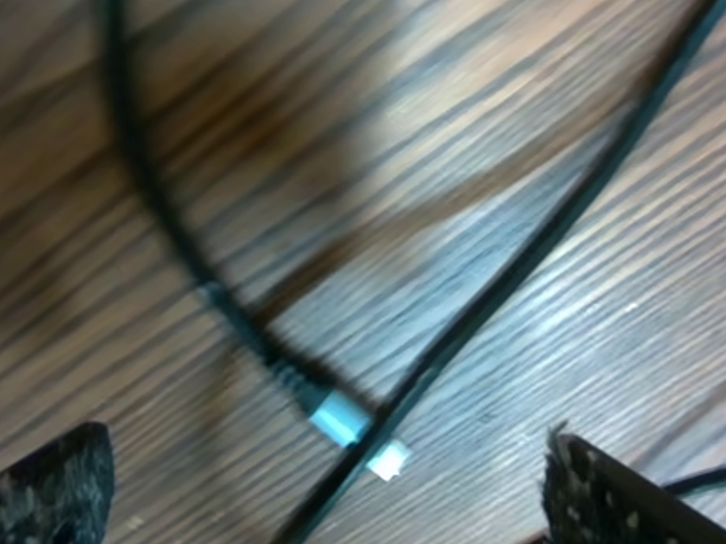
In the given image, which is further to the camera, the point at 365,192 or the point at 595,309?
the point at 595,309

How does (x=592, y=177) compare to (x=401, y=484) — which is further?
(x=401, y=484)

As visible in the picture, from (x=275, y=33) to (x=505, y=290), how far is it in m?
0.072

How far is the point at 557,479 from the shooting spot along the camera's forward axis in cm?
9.4

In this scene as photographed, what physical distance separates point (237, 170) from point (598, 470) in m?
0.077

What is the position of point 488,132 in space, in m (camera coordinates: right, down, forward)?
(0.024, -0.027, 0.110)

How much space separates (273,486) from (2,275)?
0.256ft

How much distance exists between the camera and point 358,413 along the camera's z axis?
0.132 m

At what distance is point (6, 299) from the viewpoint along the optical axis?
10.5 centimetres

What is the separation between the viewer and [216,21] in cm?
9.2

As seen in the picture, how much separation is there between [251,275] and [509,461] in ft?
0.286

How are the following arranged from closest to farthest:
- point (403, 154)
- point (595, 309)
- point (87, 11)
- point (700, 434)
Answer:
1. point (87, 11)
2. point (403, 154)
3. point (595, 309)
4. point (700, 434)

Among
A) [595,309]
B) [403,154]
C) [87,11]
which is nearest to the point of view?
[87,11]

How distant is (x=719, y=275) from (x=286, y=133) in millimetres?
109

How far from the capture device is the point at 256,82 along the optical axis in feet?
0.319

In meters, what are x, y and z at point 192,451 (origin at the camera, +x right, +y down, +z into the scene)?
(-0.040, 0.042, 0.129)

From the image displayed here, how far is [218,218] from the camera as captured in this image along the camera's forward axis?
0.349ft

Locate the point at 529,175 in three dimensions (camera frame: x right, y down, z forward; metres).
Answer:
(0.034, -0.020, 0.116)

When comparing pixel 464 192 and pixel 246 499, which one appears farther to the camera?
pixel 246 499

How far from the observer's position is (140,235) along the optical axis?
4.13 inches

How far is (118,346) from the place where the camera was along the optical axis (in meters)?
0.114

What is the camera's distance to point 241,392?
125 mm
